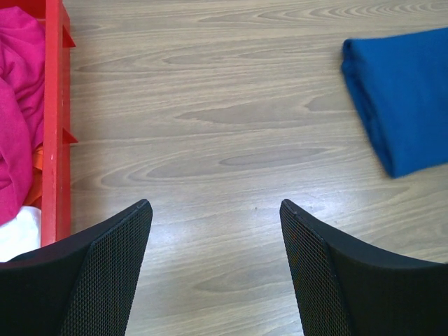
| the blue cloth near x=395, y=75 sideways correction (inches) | right 10.6 |
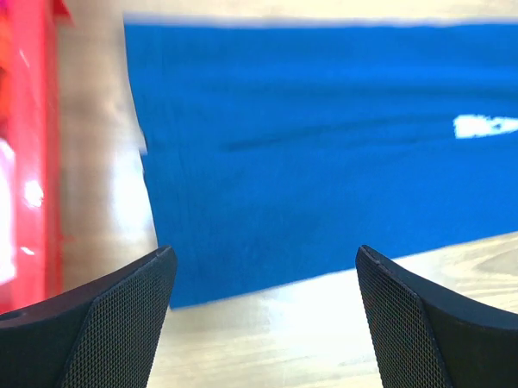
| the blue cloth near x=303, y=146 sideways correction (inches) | right 1.1 |
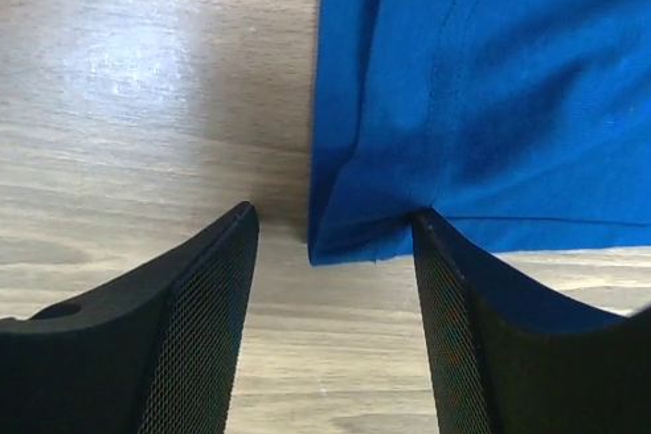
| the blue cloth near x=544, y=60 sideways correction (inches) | right 2.3 |
